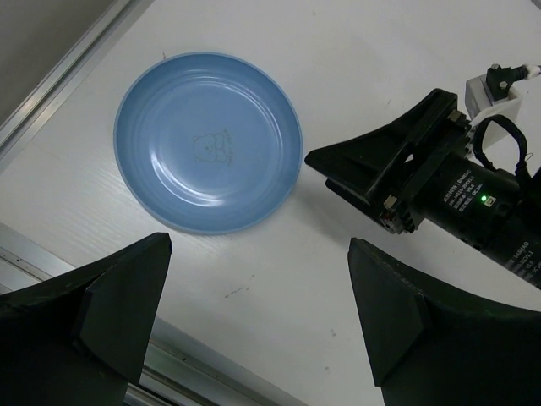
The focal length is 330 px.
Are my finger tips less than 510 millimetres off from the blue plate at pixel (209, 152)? Yes
